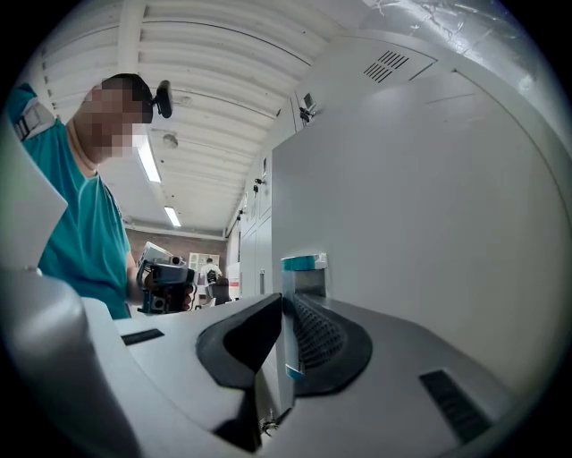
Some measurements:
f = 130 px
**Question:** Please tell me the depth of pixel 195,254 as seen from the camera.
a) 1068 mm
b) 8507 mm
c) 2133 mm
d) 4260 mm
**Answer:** d

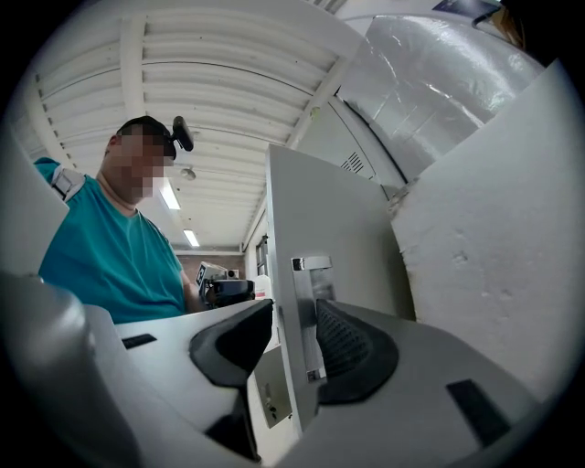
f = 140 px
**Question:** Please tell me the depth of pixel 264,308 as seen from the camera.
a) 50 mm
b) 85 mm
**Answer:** b

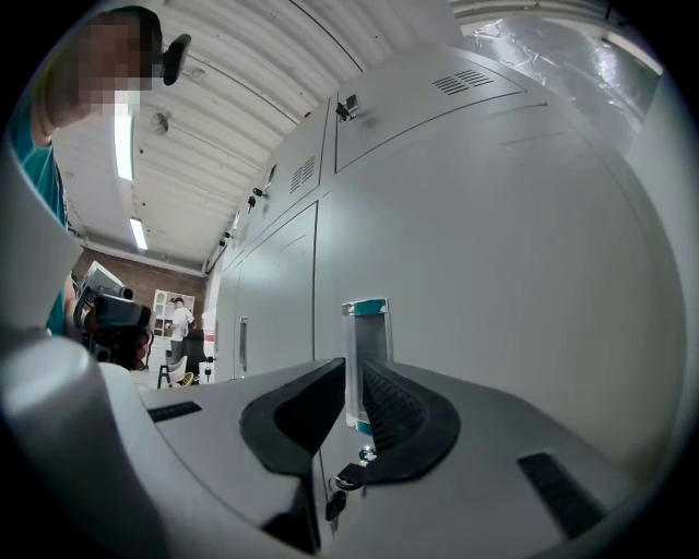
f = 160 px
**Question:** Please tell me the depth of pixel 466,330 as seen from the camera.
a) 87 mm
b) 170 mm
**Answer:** a

